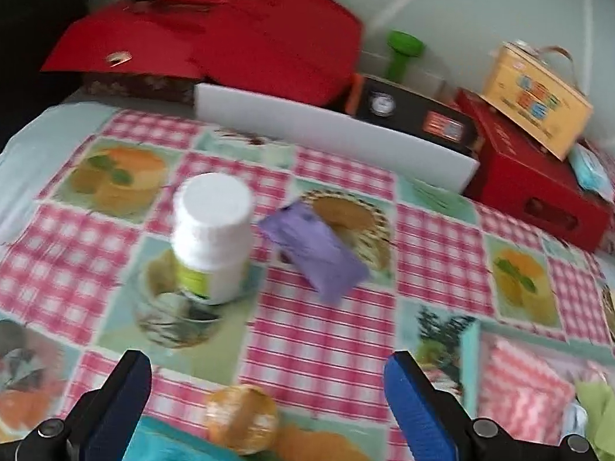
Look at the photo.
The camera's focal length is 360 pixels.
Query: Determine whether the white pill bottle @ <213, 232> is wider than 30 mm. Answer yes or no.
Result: yes
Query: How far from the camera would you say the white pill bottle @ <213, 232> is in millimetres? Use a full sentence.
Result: The distance between the lens and the white pill bottle @ <213, 232> is 219 mm.
